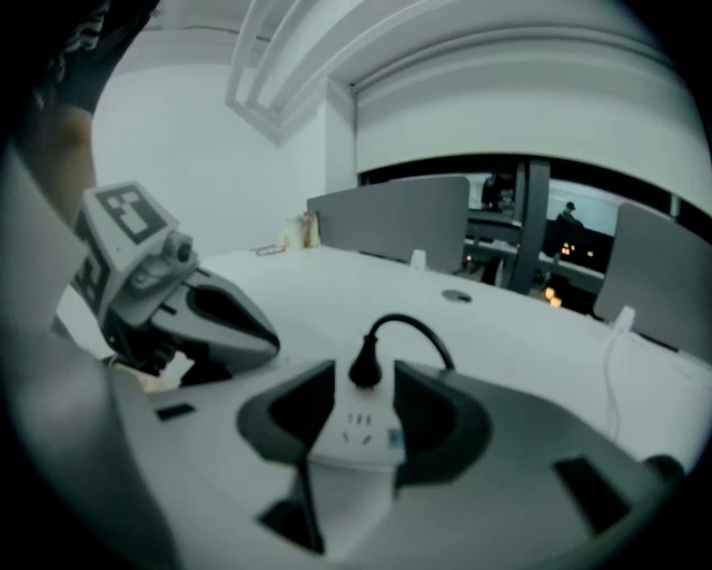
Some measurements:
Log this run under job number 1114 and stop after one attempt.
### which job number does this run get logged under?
job number 1114

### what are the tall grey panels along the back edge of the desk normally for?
dividing desks for privacy

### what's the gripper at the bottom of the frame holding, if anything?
a white power strip

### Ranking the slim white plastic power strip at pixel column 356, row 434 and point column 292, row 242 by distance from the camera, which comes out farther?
point column 292, row 242

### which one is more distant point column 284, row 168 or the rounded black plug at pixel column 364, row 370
point column 284, row 168

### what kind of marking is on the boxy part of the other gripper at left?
It has black and white square fiducial-style markers on its faces.

